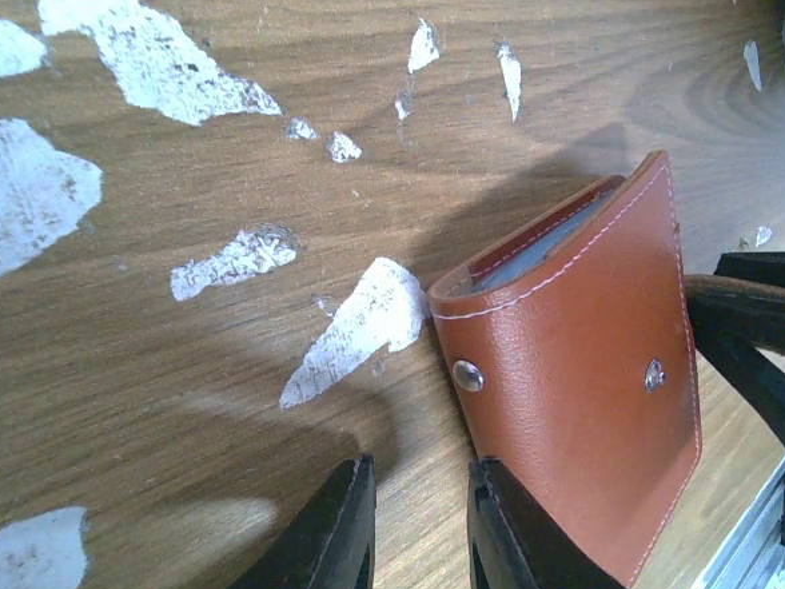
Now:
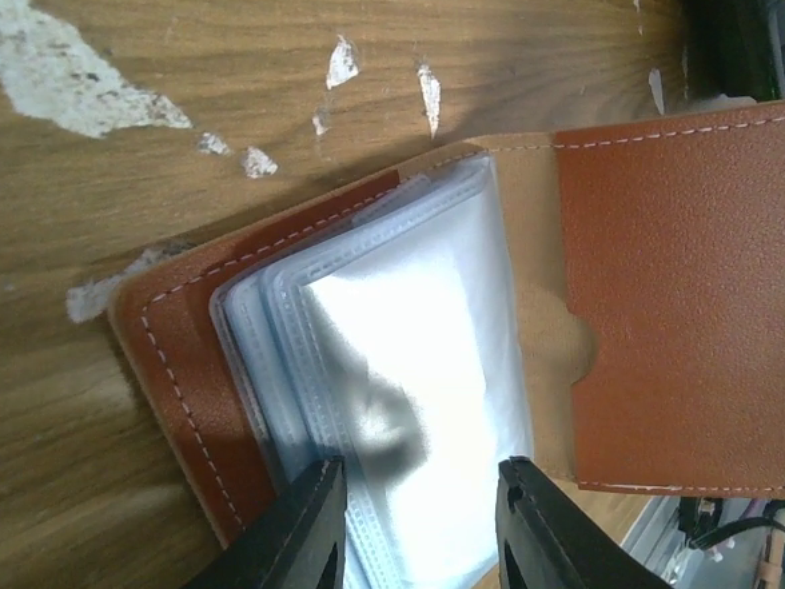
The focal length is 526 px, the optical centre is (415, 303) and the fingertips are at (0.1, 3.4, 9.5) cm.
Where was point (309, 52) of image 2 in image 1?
[391, 37]
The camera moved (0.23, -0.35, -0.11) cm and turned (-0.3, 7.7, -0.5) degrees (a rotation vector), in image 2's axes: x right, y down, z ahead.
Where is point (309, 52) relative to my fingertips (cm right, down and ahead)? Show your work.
Match in image 1: (391, 37)
Lens distortion: small
Corrected for the turn = (391, 37) rotated by (0.3, -7.7, 0.5) degrees = (322, 29)
Parallax in y = 29 − 52 = -23 px
Pixels from centre = 29 − 303 = -274 px
Depth = (focal length × move down − pixels from centre × move ahead) / parallax = (526 × (-0.35) − (-274) × (-0.11)) / (-23) = (-184.1 − 30.14) / (-23) = -214.24 / (-23) = 9.3 cm
Right of the camera = (x − centre x) × depth / focal length = (309 − 415) × 9.3 / 526 = -1.9 cm
Down from the camera = (y − centre y) × depth / focal length = (52 − 303) × 9.3 / 526 = -4.4 cm
Offset = (right, down, depth) − fingertips = (-1.9, -4.4, 9.3) − (0.1, 3.4, 9.5) = (-2.0, -7.8, -0.2) cm
Between the fingers? no
